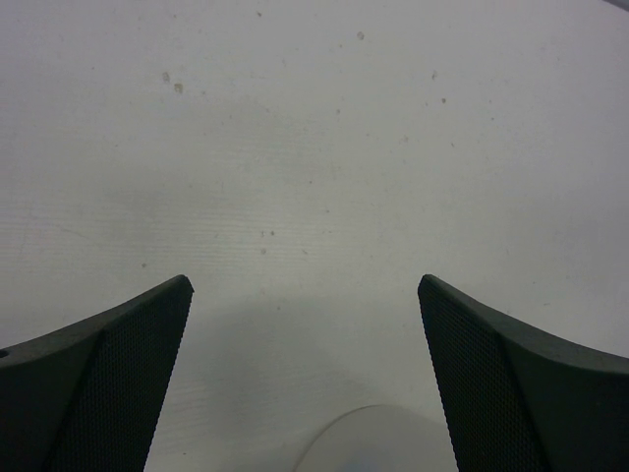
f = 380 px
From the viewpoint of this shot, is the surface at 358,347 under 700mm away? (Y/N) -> Y
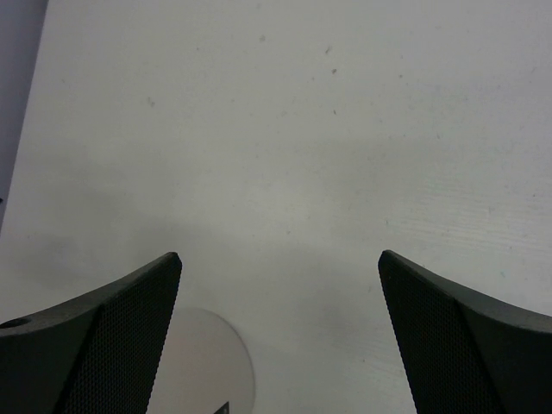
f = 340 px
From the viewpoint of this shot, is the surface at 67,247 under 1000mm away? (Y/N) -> Y
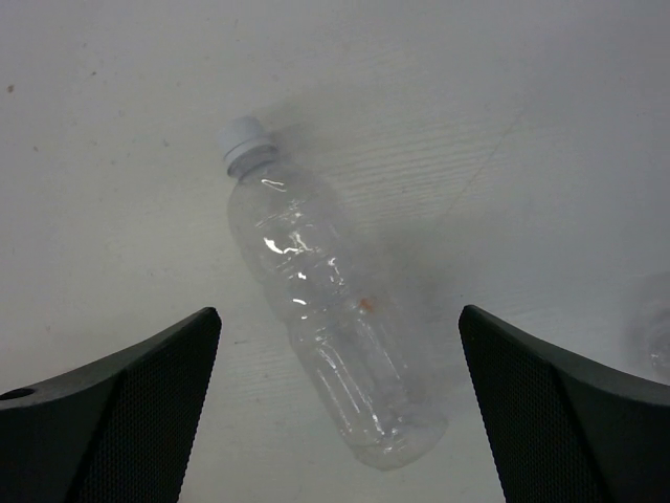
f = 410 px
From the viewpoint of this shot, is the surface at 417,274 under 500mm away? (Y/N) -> Y
